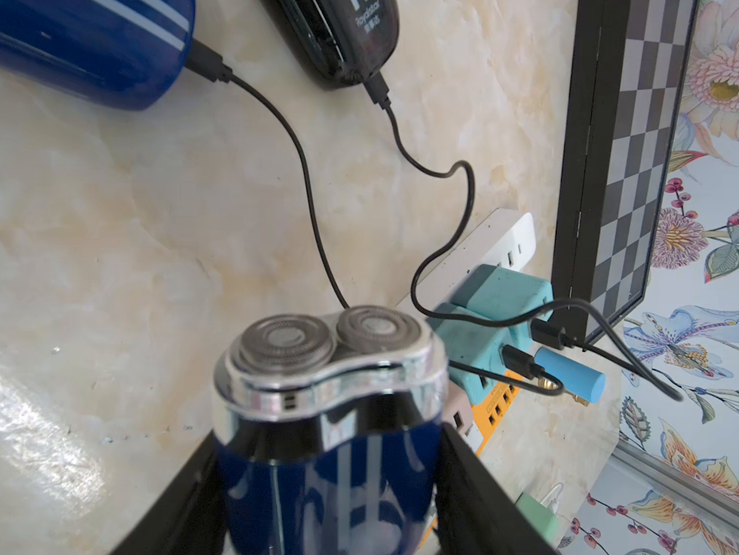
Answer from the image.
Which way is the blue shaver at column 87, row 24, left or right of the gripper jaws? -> Left.
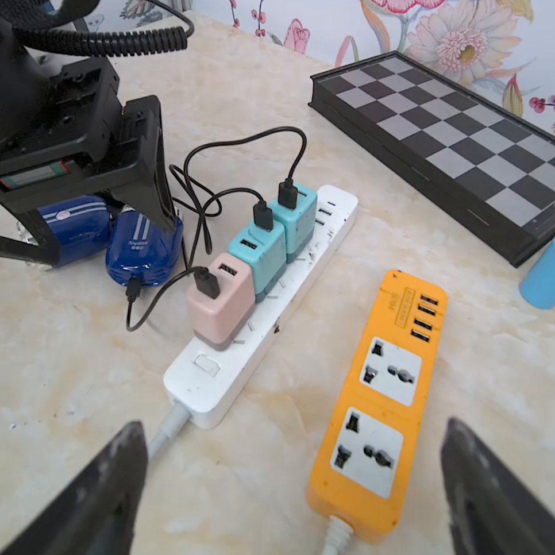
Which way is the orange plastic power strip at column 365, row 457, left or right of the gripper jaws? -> Right.
